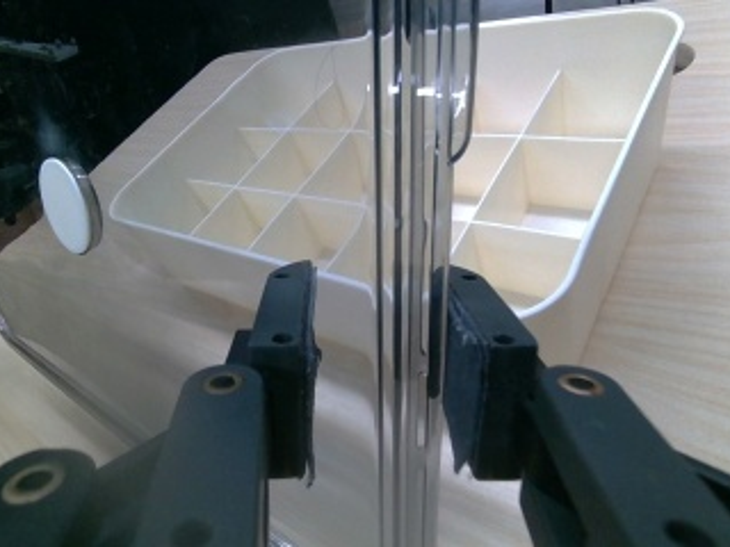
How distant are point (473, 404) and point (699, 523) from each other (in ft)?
0.108

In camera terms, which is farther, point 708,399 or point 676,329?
point 676,329

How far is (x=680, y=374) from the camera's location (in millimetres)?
208

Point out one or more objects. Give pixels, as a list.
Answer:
- lid (142, 137)
- box (619, 137)

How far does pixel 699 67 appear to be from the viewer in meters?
0.327

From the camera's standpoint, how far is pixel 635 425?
0.211 ft

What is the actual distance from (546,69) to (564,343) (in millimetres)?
182

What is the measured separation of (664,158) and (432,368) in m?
0.261

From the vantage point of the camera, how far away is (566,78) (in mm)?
291

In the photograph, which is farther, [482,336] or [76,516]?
[482,336]

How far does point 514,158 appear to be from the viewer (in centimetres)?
26.1

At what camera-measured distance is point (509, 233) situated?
0.224m

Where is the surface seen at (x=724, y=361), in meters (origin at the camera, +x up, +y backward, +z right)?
(-0.035, -0.207, 0.142)

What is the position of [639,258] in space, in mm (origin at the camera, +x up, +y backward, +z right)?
(7, -250, 133)

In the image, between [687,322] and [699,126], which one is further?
[699,126]

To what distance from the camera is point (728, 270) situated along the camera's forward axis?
23.1cm

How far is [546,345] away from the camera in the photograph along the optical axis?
0.177 m
